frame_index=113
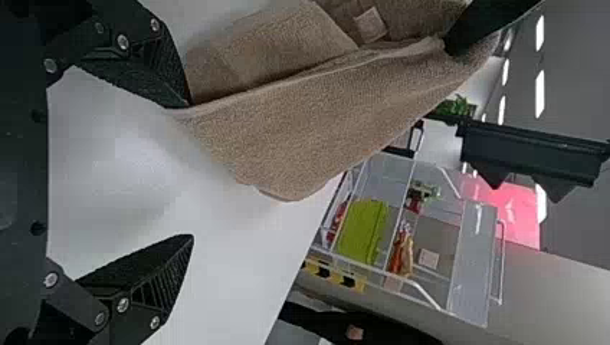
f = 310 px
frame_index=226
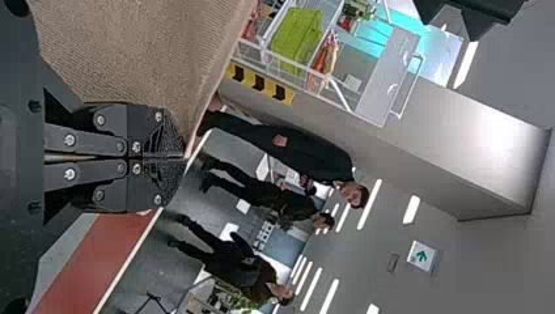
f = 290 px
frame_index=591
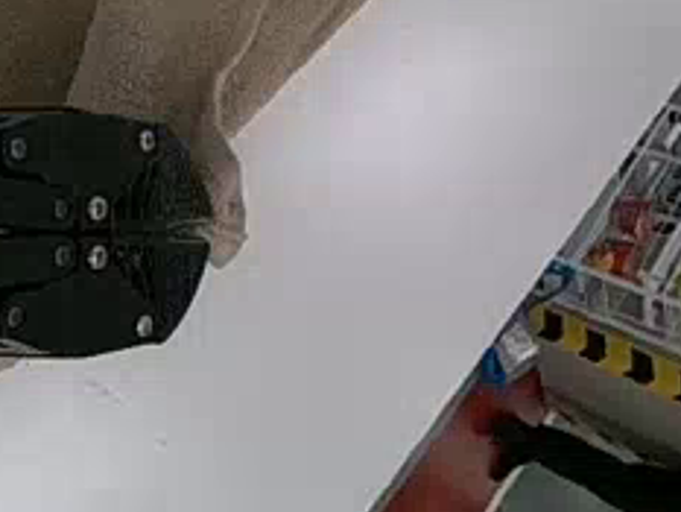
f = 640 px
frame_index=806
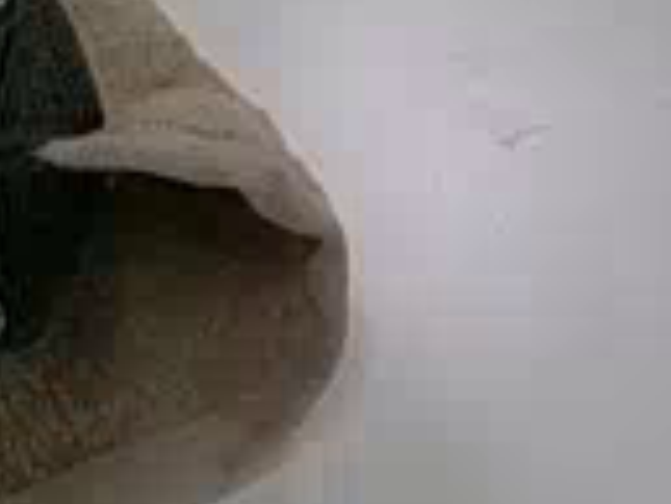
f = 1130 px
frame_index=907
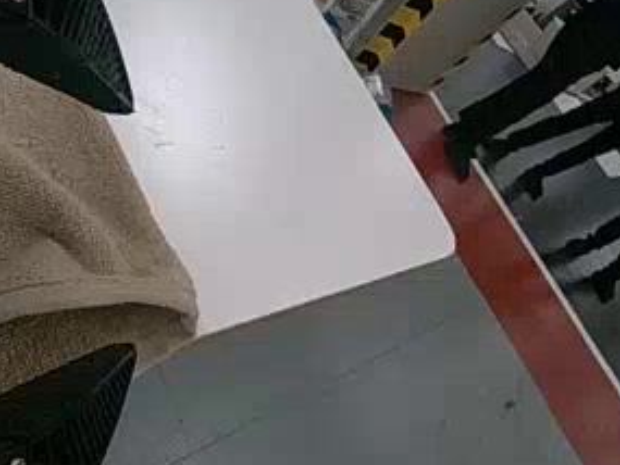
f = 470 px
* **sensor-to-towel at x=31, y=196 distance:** 9.6 inches.
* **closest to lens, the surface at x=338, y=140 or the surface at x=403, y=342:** The surface at x=338, y=140.
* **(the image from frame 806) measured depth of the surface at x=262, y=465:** 8.3 inches.
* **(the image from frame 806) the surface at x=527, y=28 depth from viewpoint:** 13.0 inches.
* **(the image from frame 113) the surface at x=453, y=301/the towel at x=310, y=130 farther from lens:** The surface at x=453, y=301.
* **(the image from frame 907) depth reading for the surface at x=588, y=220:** 156.8 inches.
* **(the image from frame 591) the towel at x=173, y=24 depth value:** 11.6 inches.
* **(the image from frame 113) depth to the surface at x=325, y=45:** 7.8 inches.
